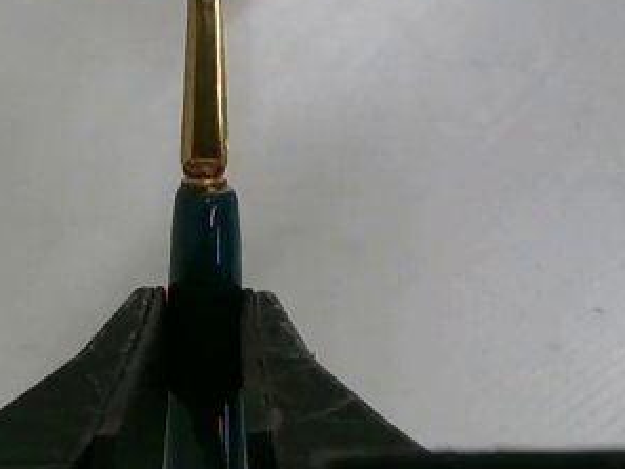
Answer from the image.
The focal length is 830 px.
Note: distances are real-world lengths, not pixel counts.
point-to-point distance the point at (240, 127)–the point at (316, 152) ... 2 cm
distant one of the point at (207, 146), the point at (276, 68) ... the point at (276, 68)
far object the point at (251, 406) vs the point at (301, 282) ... the point at (301, 282)
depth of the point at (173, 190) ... 22 cm
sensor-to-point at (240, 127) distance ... 22 cm
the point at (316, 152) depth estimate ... 22 cm
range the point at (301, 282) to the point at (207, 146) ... 10 cm
